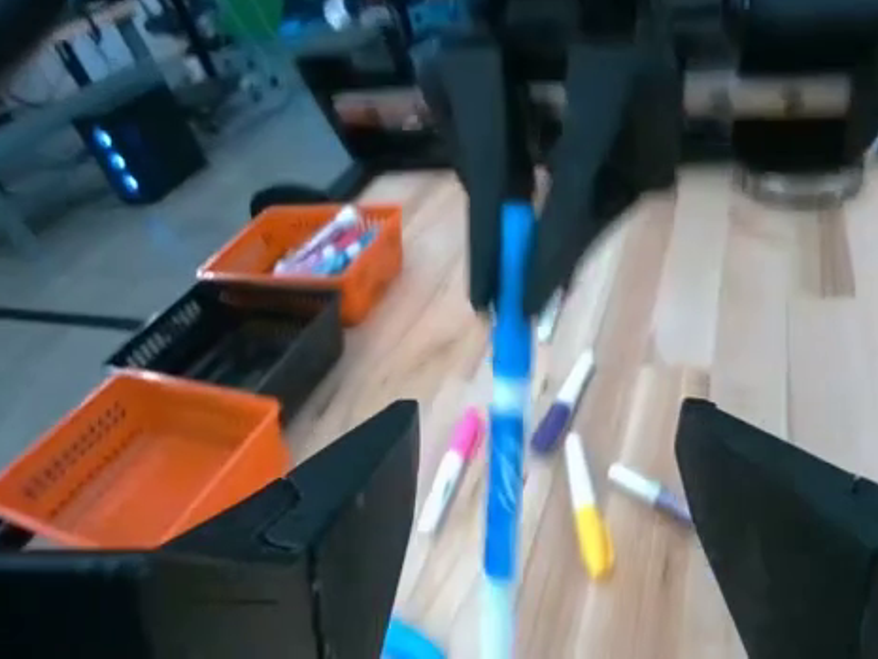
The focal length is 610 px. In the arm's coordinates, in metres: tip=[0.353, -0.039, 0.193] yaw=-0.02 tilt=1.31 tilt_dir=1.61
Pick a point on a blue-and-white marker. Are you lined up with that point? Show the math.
Blue-and-white marker: pixel (506, 388)
Where the gripper would land if it went straight down: below the image
Gap right in the image: about -0.014 m
Gap up in the image: about 0.042 m
Image right, in the arm's axes = (cos(yaw), sin(yaw)) = (cos(-0.02), sin(-0.02)) = (1.000, -0.020)
Image up, in the arm's axes = (-sin(yaw), cos(yaw)) = (0.020, 1.000)
Move = gap right * image right + gap up * image up = -0.014 * (1.000, -0.020) + 0.042 * (0.020, 1.000) = (-0.013, 0.042) m
Goal = tip + move = (0.353, -0.039) + (-0.013, 0.042) = (0.340, 0.003) m
Length of the move = sqrt((-0.013)^2 + 0.042^2) = 0.044 m
Lined up (within 0.02 m)? 0.044 >= 0.02, so no
